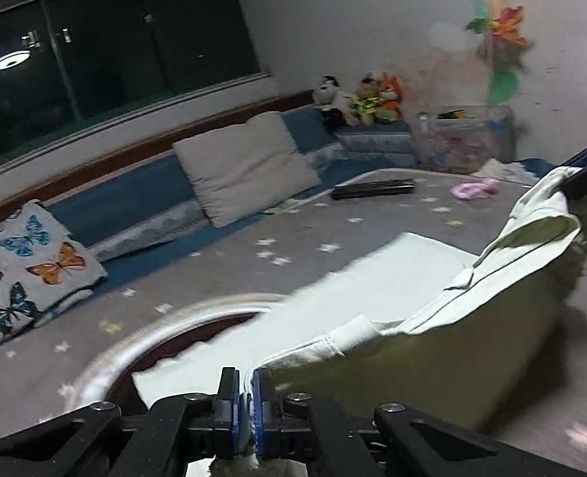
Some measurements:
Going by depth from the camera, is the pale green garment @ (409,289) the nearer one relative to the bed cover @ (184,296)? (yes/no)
yes

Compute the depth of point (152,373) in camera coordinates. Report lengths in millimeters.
It's about 419 mm away.

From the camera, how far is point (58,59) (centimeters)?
About 230.4 cm.

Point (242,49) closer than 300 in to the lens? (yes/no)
yes

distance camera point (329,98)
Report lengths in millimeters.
Roughly 2443 mm from the viewpoint.

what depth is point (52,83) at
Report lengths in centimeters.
Estimated at 231.2 cm.

